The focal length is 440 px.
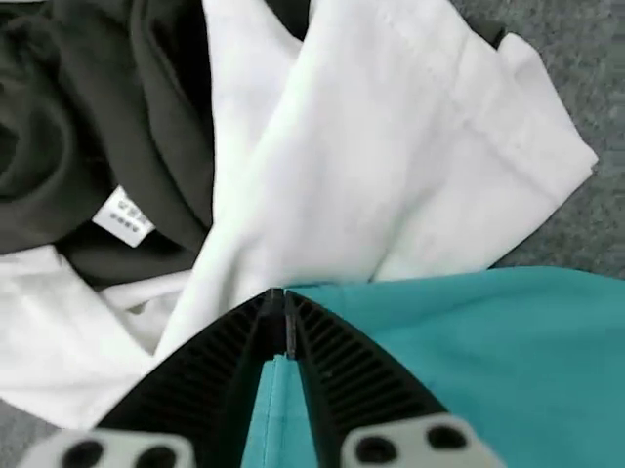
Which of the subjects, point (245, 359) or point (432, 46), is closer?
point (245, 359)

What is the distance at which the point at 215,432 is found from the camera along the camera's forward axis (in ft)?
0.26

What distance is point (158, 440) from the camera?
0.07 meters

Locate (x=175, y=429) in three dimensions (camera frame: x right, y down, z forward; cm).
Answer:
(-2.2, 3.6, 8.0)

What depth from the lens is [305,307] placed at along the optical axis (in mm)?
118

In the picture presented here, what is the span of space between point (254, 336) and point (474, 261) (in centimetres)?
10.5

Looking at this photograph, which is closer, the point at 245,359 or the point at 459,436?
the point at 459,436

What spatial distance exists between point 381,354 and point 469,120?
10.7cm

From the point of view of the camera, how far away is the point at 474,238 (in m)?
0.17

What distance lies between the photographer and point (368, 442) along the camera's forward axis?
73 millimetres

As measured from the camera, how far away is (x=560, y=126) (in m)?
0.17

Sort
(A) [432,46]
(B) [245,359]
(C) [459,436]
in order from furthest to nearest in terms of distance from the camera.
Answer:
(A) [432,46] → (B) [245,359] → (C) [459,436]

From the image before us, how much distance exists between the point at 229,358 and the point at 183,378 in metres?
0.01

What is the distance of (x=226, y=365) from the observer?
3.81 inches

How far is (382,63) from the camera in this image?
157 mm

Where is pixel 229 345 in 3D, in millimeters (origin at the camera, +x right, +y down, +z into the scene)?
(-17, 27, 104)

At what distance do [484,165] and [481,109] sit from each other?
2.1cm

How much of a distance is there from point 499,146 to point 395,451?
0.13 meters

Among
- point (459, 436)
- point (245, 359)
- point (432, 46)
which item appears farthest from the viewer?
point (432, 46)

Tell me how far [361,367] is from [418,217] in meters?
0.09

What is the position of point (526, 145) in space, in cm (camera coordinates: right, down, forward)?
(8.6, -3.1, 17.0)

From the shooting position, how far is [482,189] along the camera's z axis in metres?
0.17
